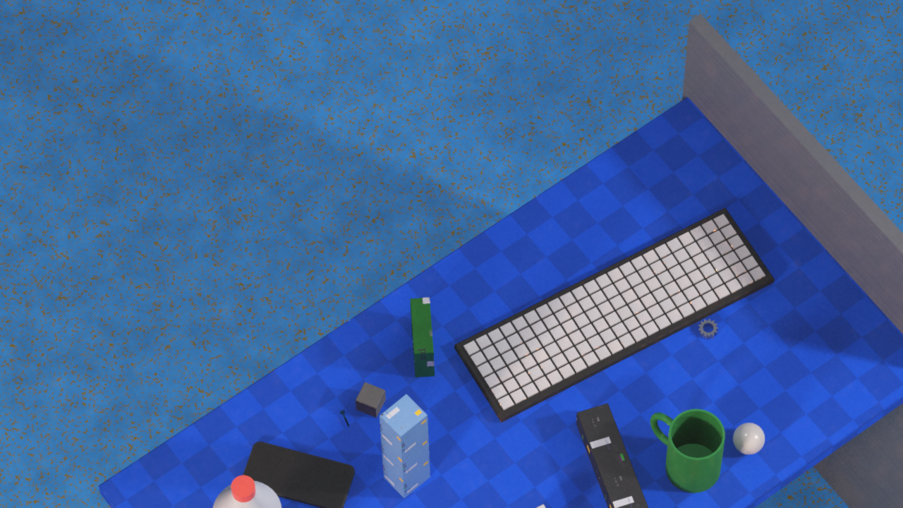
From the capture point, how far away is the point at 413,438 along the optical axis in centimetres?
455.3

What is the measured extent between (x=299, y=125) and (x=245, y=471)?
111.6 centimetres

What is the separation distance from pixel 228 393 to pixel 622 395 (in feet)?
3.018

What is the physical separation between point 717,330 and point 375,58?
3.796 feet

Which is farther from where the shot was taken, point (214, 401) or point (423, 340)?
point (214, 401)

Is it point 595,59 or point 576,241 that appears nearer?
point 576,241

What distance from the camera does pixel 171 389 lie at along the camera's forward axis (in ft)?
17.956

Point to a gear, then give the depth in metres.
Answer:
(707,334), 4.787 metres

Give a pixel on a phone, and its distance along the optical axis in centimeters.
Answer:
[300,475], 469.6 centimeters

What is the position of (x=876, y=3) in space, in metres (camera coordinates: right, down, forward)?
(0.704, -0.415, 5.793)

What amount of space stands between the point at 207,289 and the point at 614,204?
0.912 meters

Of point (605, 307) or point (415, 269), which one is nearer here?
point (605, 307)

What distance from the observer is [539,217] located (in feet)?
16.037

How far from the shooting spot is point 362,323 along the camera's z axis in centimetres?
481.3

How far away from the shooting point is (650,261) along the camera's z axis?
483.4 centimetres

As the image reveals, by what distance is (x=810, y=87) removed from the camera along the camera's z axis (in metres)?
5.718

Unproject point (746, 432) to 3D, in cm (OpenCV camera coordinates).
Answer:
(39.4, 23.8, 468.1)

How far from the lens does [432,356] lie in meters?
4.719

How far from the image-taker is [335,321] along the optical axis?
18.129ft
